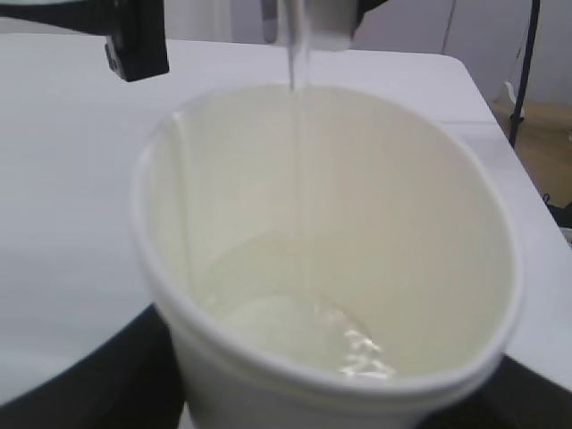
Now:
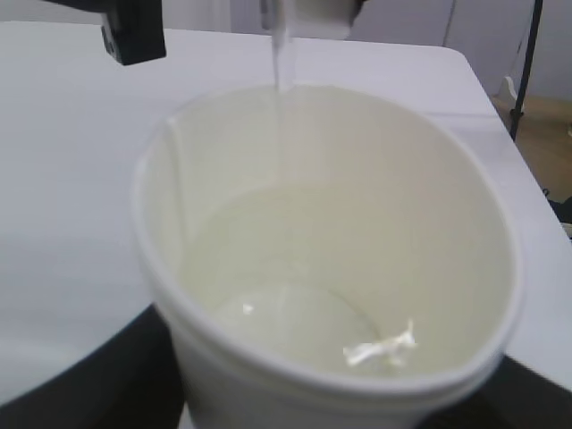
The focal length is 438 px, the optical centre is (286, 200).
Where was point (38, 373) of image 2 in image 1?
[41, 379]
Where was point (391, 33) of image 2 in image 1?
[391, 40]
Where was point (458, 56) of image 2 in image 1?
[458, 64]
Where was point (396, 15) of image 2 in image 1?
[395, 22]
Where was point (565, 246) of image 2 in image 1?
[564, 251]
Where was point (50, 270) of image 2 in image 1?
[52, 277]
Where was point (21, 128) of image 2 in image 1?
[23, 135]
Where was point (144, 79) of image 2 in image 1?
[145, 86]
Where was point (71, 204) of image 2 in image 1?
[74, 211]
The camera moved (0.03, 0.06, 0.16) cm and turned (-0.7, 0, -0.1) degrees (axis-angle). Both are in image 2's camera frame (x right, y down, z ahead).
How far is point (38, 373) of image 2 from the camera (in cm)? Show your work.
Match in image 1: (41, 379)
Lens distortion: small
Without the rotation = (41, 379) rotated by (0.7, 0, 0.1) degrees = (42, 372)
Shift in x = 42 - 38 = 4 px, too small to triangulate
Depth ≈ 18.6 cm
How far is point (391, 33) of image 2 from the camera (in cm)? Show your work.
Match in image 1: (391, 40)
Lens distortion: small
Without the rotation = (391, 40) rotated by (0.7, 0, 0.1) degrees = (392, 34)
Shift in x = 392 - 391 = 1 px, too small to triangulate
Depth ≈ 114.0 cm
